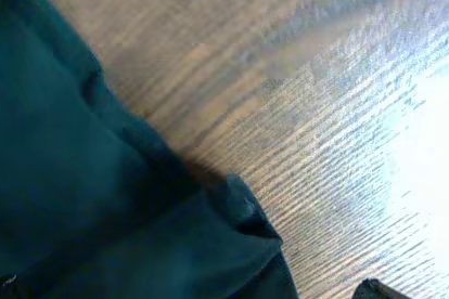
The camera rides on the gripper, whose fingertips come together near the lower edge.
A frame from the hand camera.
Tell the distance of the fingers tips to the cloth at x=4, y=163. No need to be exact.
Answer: I estimate 0.09 meters.
